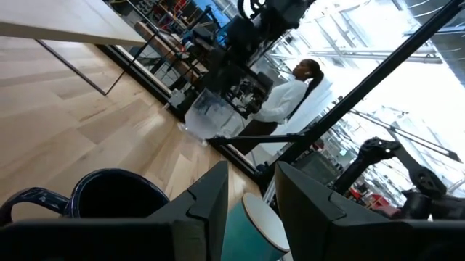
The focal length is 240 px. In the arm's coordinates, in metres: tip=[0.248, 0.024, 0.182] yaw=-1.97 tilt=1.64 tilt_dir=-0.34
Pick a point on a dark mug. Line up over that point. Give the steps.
Dark mug: at (113, 193)
Spot straight below the gripper: below the picture
Error right in the picture ≈ -0.044 m
Error up in the picture ≈ 0.103 m
Picture right, in the arm's axes = (cos(yaw), sin(yaw)) = (cos(-1.97), sin(-1.97)) = (-0.389, -0.921)
Picture up, in the arm's axes = (-sin(yaw), cos(yaw)) = (0.921, -0.389)
Move = error right × picture right + error up × picture up = -0.044 × (-0.389, -0.921) + 0.103 × (0.921, -0.389) = (0.112, 0.000) m
Target = tip + move = (0.248, 0.024) + (0.112, 0.000) = (0.360, 0.024) m
Distance to move = √(0.112² + 0.000²) = 0.112 m
Lined up before the move (within 0.02 m)? 0.112 ≥ 0.02, so no
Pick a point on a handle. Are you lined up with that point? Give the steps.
Handle: at (39, 196)
Spot straight below the gripper: below the picture
Error right in the picture ≈ -0.082 m
Error up in the picture ≈ 0.055 m
Picture right, in the arm's axes = (cos(yaw), sin(yaw)) = (cos(-1.97), sin(-1.97)) = (-0.389, -0.921)
Picture up, in the arm's axes = (-sin(yaw), cos(yaw)) = (0.921, -0.389)
Move = error right × picture right + error up × picture up = -0.082 × (-0.389, -0.921) + 0.055 × (0.921, -0.389) = (0.083, 0.054) m
Target = tip + move = (0.248, 0.024) + (0.083, 0.054) = (0.331, 0.078) m
Distance to move = √(0.083² + 0.054²) = 0.099 m
Lined up (within 0.02 m)? 0.099 ≥ 0.02, so no
